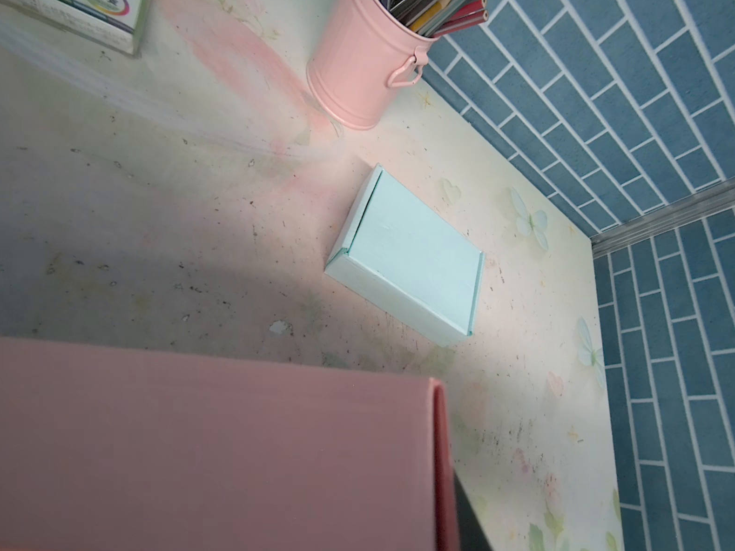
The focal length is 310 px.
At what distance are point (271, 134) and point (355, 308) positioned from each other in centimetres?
17.2

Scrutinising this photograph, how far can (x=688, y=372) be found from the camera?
0.451 m

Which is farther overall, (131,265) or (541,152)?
(541,152)

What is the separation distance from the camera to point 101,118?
0.249 meters

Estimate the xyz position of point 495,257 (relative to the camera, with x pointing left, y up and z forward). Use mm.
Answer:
(-186, 24, 438)

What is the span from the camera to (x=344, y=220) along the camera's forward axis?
325mm

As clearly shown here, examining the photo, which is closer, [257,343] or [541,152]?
[257,343]

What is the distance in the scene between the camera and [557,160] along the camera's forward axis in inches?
21.88

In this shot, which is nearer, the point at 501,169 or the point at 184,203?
the point at 184,203

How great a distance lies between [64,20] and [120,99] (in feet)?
0.169

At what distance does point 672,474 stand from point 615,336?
23.4 centimetres

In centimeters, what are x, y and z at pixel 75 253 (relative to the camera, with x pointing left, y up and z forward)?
(17.6, 1.2, 21.6)

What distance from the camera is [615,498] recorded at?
415 millimetres

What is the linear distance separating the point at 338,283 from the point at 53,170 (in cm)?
19.7

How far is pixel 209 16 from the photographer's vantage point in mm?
321

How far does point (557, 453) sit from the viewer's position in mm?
378

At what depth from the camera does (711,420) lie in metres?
0.403
